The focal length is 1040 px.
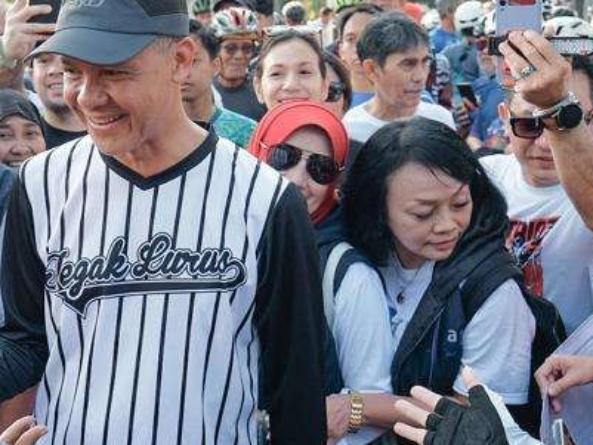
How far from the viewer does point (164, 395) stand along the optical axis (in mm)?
2393

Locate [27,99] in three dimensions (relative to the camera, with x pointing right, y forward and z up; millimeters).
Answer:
(-1265, 4771, 580)

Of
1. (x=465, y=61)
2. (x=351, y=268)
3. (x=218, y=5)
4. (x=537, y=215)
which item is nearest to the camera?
(x=351, y=268)

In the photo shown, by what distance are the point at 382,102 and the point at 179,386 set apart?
10.9 ft

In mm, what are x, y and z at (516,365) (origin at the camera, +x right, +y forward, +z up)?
(622, 3070, -411)

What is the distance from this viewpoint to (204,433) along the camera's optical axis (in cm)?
243

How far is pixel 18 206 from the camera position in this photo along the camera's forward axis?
2.65 meters

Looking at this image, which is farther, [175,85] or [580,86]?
[580,86]

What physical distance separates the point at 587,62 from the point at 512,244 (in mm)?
1118

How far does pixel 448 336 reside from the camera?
308 cm

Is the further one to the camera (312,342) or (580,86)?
(580,86)

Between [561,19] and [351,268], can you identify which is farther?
[561,19]

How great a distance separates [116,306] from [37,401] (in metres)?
0.46

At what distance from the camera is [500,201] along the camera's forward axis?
329 cm

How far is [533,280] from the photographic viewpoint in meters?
3.81

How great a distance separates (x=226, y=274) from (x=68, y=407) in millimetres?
509

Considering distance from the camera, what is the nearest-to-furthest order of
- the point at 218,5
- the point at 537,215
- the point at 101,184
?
1. the point at 101,184
2. the point at 537,215
3. the point at 218,5

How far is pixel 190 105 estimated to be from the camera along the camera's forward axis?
17.5 ft

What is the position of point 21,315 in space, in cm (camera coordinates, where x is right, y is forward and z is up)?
(-73, 270, -25)

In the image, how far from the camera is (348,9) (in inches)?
315

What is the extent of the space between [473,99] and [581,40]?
470 cm

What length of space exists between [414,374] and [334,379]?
23 centimetres

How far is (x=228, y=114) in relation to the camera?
5.67 metres
